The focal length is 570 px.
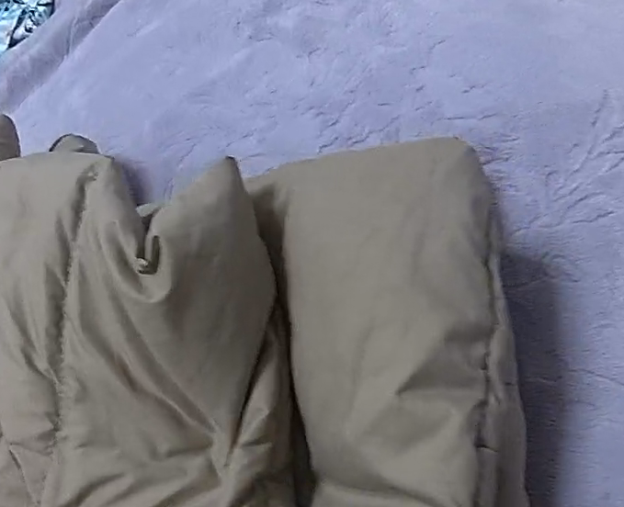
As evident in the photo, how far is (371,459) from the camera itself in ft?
0.428

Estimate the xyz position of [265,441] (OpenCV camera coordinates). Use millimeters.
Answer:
(-12, 47, 138)

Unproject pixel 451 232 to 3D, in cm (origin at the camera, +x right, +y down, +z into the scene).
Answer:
(3.5, -0.6, 14.2)

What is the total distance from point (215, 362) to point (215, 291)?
1.9cm

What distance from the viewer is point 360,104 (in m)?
0.264

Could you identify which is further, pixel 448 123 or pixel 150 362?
pixel 448 123

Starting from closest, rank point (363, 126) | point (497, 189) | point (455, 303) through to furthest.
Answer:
point (455, 303) → point (497, 189) → point (363, 126)

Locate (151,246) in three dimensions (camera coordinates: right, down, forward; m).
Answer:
(-0.043, -0.003, 0.151)

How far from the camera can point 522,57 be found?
223mm

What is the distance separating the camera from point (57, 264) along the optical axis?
17.3cm

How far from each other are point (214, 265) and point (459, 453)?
79 millimetres

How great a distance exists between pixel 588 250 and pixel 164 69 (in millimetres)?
304

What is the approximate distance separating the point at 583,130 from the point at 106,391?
0.187m

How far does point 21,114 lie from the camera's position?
49.2 centimetres

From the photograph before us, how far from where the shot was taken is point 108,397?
15.5 centimetres

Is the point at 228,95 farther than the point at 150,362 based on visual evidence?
Yes

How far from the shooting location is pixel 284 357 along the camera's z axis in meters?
0.154

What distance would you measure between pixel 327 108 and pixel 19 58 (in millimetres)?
420

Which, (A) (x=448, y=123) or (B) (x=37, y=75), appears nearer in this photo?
(A) (x=448, y=123)

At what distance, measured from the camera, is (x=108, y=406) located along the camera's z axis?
0.507 feet

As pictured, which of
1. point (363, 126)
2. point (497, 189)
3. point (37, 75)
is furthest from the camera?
point (37, 75)

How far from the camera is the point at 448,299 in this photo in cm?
13.5

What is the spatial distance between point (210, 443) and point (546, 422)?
0.351 feet
